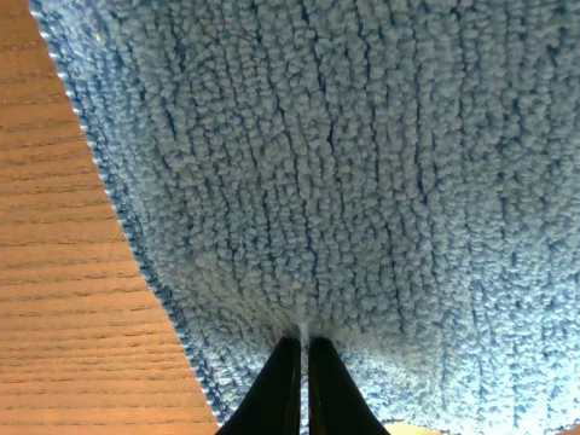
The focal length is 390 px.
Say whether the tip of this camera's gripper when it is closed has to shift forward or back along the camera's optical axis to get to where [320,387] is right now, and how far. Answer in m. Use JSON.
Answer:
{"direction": "back", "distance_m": 0.027}

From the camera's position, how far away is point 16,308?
96 mm

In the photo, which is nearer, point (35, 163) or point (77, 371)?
point (35, 163)

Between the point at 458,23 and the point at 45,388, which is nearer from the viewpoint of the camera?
the point at 458,23

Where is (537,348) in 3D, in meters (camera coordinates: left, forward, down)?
(-0.055, 0.085, 0.029)

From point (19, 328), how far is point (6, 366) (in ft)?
0.053

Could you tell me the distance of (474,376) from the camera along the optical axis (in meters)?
0.090

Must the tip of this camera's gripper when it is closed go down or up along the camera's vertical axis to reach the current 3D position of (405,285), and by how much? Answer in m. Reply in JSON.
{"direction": "up", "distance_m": 0.020}

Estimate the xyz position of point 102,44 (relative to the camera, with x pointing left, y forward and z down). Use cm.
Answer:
(3.1, 6.5, -2.8)

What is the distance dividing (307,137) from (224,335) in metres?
0.051

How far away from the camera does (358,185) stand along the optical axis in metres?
0.072

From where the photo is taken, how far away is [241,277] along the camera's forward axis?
8.2 centimetres

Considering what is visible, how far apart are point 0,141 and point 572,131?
105 mm

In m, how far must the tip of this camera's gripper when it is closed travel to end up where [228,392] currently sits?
0.022

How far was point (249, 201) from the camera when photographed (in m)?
0.075

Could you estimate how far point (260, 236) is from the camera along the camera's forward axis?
7.8 cm

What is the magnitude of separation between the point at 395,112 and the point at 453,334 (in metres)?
0.052

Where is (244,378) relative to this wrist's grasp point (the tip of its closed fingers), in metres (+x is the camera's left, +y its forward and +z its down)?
(0.013, 0.002, 0.006)

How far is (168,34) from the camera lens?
0.205 ft

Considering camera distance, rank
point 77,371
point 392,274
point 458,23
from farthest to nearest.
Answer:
point 77,371, point 392,274, point 458,23

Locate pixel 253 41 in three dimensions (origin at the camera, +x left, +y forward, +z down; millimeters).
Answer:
(6, 62, -28)

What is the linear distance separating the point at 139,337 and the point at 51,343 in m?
0.024

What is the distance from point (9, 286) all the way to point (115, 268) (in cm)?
2.8

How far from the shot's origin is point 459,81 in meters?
0.062

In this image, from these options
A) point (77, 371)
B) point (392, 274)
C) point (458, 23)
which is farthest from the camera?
point (77, 371)

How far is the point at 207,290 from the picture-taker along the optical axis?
85 millimetres
